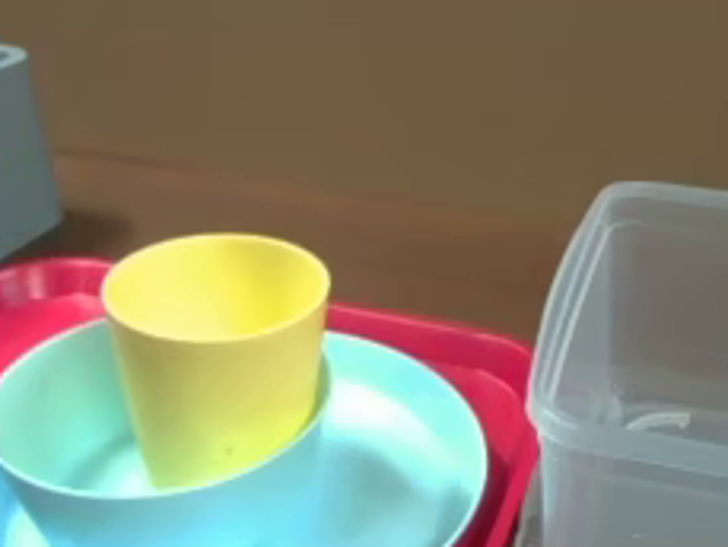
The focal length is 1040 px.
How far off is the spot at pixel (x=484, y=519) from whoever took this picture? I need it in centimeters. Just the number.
38.6
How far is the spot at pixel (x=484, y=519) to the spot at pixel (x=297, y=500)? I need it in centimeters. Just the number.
7.2
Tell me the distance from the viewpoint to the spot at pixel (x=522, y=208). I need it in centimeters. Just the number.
64.5
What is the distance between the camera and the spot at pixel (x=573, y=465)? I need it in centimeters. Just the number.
27.4
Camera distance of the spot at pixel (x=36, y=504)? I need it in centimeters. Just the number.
34.5
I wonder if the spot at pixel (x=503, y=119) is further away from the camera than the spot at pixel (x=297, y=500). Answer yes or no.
yes
